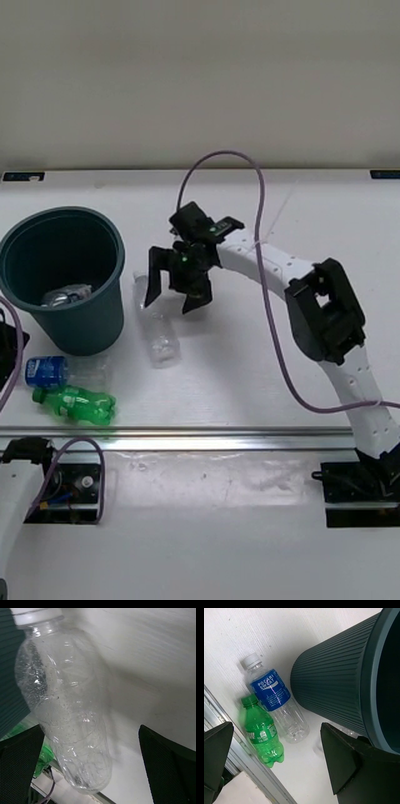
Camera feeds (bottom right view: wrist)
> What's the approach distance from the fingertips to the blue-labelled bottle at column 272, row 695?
About 13.4 cm
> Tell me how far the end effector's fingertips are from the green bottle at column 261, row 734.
About 17.6 cm
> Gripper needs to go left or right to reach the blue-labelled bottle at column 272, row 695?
Left
